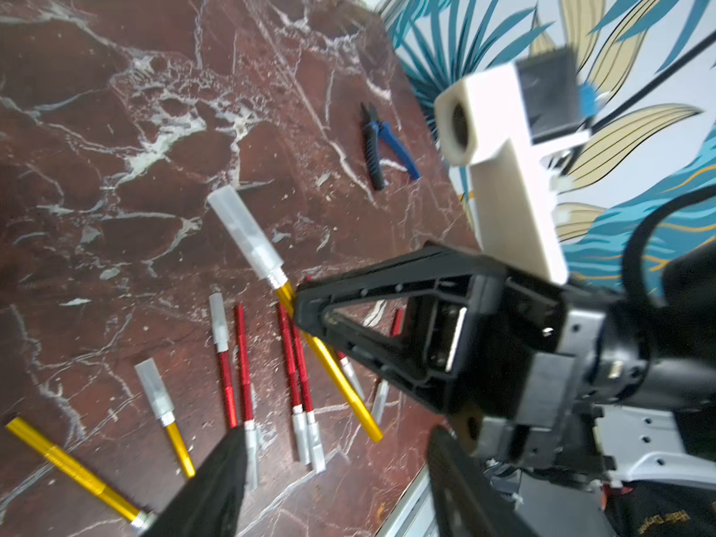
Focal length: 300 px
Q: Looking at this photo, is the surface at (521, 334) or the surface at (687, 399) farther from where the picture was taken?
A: the surface at (687, 399)
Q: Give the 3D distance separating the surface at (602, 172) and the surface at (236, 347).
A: approx. 65.0 centimeters
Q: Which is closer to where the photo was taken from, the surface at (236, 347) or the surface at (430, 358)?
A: the surface at (430, 358)
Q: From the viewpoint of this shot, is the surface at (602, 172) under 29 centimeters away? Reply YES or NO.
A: NO
